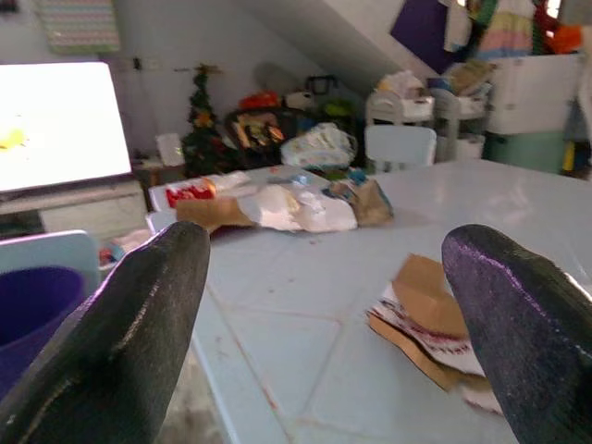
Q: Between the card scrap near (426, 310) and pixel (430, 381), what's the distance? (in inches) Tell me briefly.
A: The real-world distance between the card scrap near (426, 310) and pixel (430, 381) is approximately 2.6 in.
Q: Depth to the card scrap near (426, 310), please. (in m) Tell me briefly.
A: Measured from the camera, the card scrap near (426, 310) is 0.333 m away.
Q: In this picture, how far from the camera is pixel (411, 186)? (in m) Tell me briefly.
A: Pixel (411, 186) has a depth from the camera of 0.791 m.
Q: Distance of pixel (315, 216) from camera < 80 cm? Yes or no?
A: Yes
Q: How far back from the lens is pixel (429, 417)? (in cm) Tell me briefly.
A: The z-distance from the camera to pixel (429, 417) is 25.4 cm.
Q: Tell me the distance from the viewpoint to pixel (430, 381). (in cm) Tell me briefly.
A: Pixel (430, 381) lies at roughly 28.2 cm from the camera.
